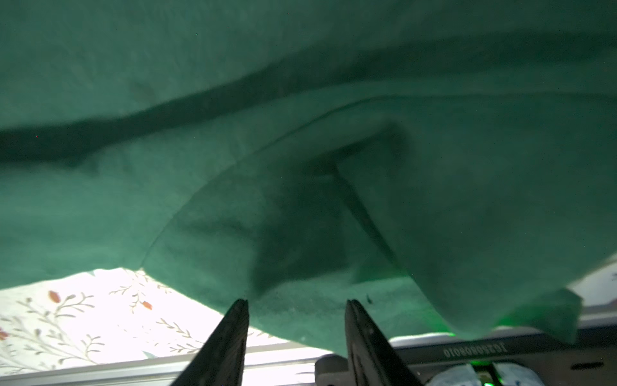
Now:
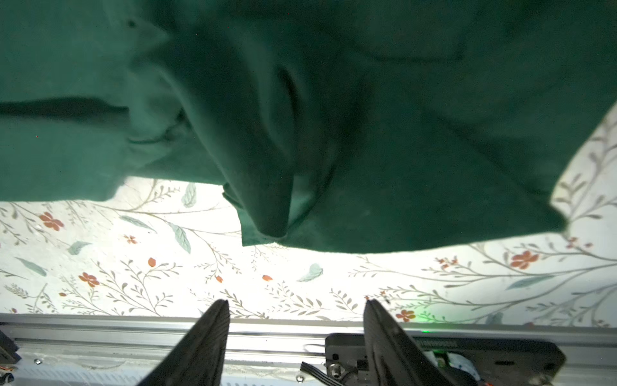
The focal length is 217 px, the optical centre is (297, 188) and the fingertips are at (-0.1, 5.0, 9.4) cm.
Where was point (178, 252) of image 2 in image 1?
[80, 277]
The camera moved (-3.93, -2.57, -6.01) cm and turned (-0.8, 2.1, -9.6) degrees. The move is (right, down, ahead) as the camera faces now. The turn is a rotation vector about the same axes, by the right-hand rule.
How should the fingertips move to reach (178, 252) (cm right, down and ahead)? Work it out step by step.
Match in image 1: (80, 277)
Lens distortion: small
With the camera's turn undone = (80, 277) rotated by (0.8, -2.1, 9.6) degrees = (52, 238)
Parallax in x = 52 - 178 = -126 px
Pixels from centre = 52 - 297 = -245 px
Depth = (focal length * move right - pixels from centre * move ahead) / parallax = (217 * (-3.93) - (-245) * (-6.01)) / (-126) = (-852.81 - 1472.45) / (-126) = -2325.26 / (-126) = 18.5 cm
Right of the camera ~ -10.2 cm
Down from the camera ~ 5.1 cm
Offset = (right, down, depth) - fingertips = (-10.2, 5.1, 18.5) - (-0.1, 5.0, 9.4) = (-10.1, 0.1, 9.1) cm
If I closed now, would that point be between the fingertips? no
